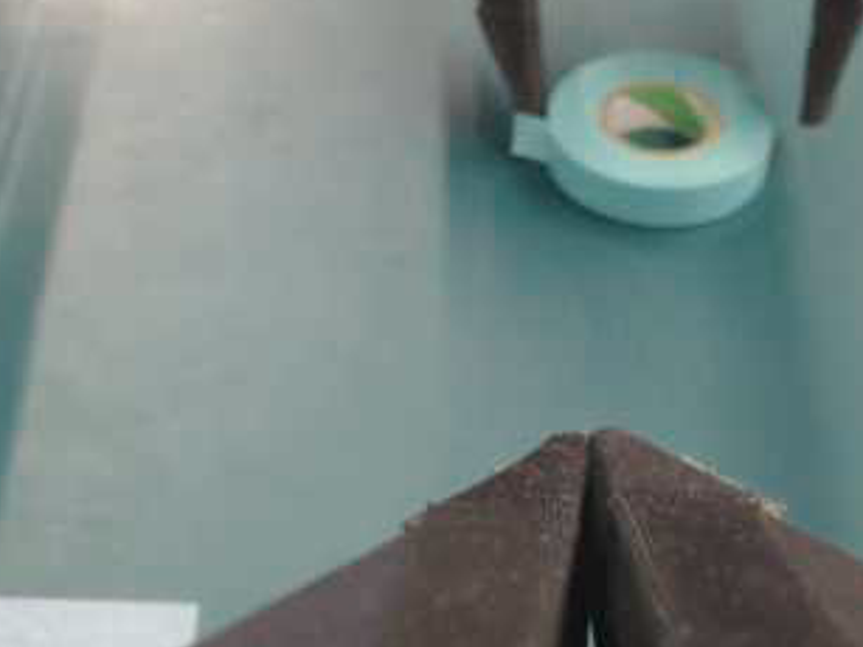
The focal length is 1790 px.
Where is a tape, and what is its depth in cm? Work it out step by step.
Pixel: (656, 136)
Opposite edges: (546, 117), (769, 161)
Size in the image = sqrt((769 - 546)^2 + (161 - 117)^2) = 227 px
True size ≈ 5.4 cm
Depth = focal length * true size / size in the image = 1790 * 5.4 / 227 = 42.6 cm
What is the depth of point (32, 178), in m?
0.420
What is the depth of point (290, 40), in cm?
46.3
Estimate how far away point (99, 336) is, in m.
0.384
